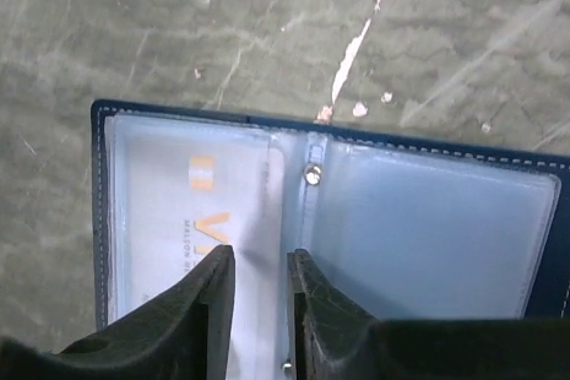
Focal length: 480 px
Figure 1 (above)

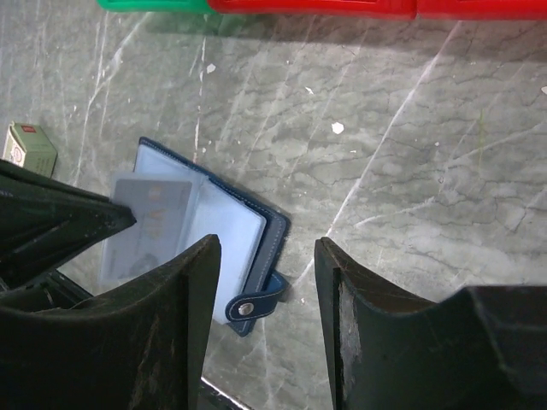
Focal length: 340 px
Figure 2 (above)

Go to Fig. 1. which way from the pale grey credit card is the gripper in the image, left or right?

right

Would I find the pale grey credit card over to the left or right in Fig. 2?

left

